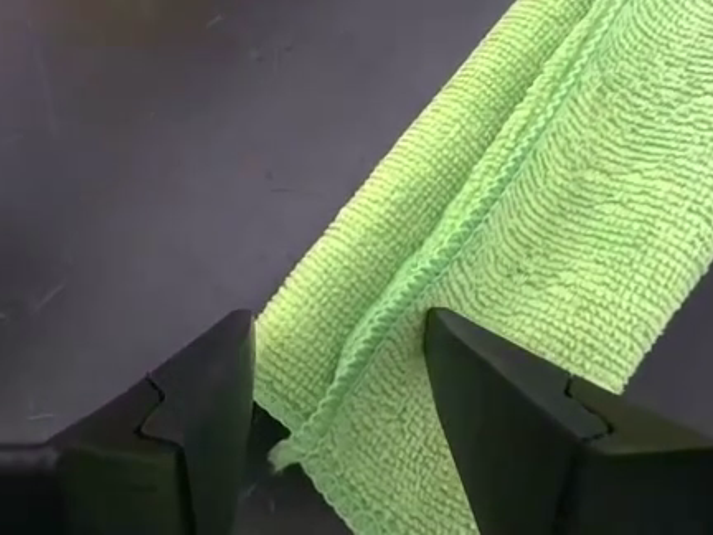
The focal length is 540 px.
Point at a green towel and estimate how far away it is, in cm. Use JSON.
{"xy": [545, 213], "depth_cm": 12.9}
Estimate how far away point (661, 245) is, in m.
0.12
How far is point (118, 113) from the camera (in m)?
0.15
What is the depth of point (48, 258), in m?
0.15
